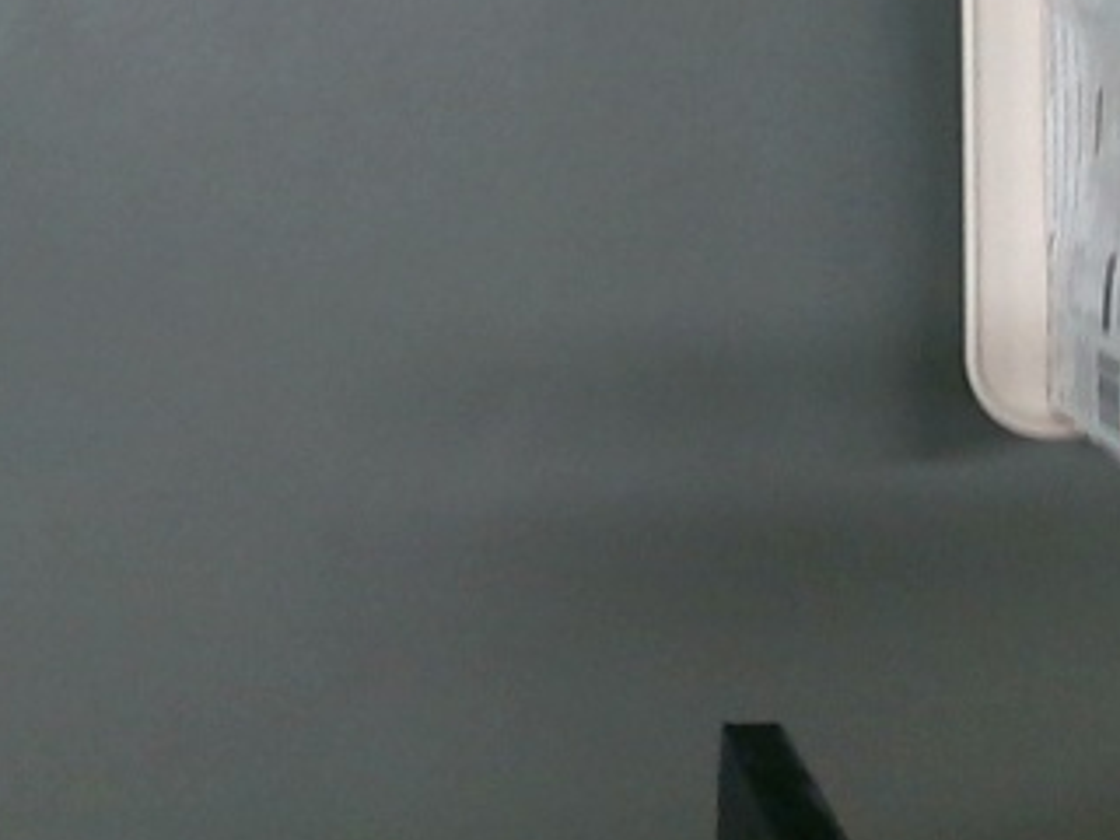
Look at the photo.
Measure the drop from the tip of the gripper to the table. 0.388 m.
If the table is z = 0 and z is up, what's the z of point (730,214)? 0.000 m.
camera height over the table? 0.539 m.
